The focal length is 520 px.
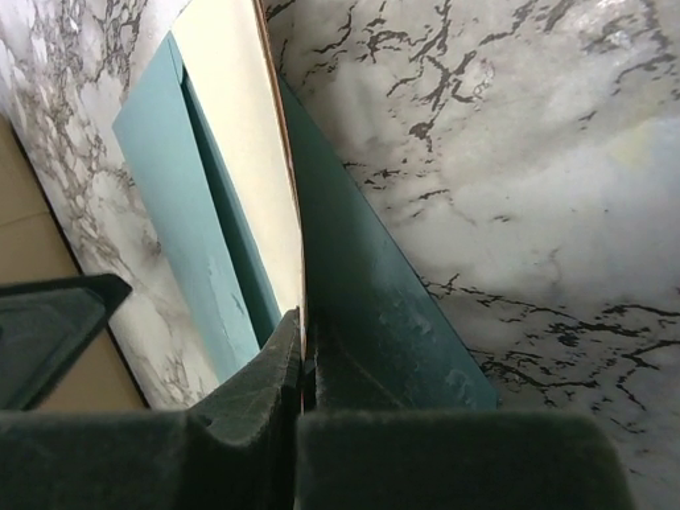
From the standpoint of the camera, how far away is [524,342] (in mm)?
97

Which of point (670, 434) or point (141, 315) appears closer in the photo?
point (670, 434)

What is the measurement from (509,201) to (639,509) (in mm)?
60

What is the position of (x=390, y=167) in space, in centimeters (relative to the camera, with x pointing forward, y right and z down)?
(10.6, 1.0, -1.8)

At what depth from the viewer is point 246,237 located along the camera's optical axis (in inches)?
6.67

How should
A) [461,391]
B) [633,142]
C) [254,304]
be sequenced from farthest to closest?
1. [254,304]
2. [461,391]
3. [633,142]

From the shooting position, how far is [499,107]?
3.21 inches

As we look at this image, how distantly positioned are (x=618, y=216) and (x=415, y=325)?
54mm

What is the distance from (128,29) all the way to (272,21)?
0.290 ft

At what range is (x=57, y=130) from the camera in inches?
12.57

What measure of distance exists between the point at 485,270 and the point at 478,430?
2.64 inches

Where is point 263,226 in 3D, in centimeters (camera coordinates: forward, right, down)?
(15.5, -2.3, -0.8)

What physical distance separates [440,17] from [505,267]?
0.044 m

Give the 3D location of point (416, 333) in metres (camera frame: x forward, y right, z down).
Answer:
(0.118, 0.017, 0.018)

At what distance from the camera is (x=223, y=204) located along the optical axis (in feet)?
0.575

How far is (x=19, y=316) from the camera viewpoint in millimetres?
192

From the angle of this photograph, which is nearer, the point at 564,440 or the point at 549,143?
the point at 564,440

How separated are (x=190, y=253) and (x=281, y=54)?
118 millimetres

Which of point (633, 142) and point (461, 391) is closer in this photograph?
point (633, 142)

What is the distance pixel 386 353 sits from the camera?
0.421ft

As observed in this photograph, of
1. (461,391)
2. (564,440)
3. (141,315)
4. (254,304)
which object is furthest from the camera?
(141,315)

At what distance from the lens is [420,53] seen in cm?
8.9

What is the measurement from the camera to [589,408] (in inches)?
3.60
